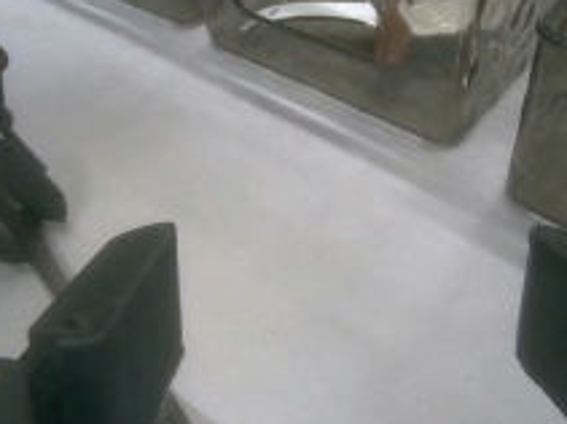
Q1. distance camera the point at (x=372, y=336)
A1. 7.9 in

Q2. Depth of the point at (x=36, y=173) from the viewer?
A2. 9.2 in

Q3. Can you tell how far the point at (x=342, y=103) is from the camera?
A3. 10.8 in

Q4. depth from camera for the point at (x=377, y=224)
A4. 9.0 in

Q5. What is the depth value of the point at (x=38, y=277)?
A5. 9.2 in

